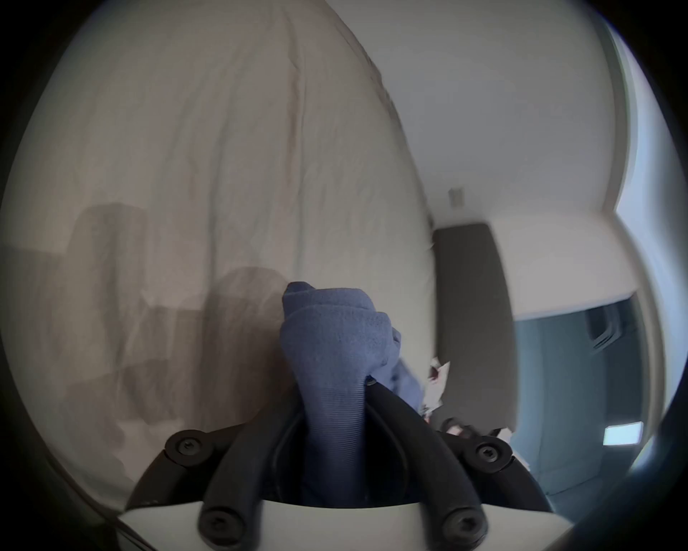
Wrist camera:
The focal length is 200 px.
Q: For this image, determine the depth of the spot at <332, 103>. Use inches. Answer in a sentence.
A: The z-distance from the camera to the spot at <332, 103> is 9.6 in.
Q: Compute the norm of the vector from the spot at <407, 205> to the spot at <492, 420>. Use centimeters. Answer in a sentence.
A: The segment joining the spot at <407, 205> and the spot at <492, 420> has a length of 113.2 cm.
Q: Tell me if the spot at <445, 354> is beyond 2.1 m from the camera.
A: nope
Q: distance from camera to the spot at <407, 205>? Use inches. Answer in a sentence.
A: The estimated depth of the spot at <407, 205> from the camera is 29.0 in.
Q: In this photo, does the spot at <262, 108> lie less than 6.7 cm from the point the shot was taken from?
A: nope
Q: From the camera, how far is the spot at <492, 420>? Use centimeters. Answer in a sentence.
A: In camera coordinates, the spot at <492, 420> has a depth of 68.1 cm.
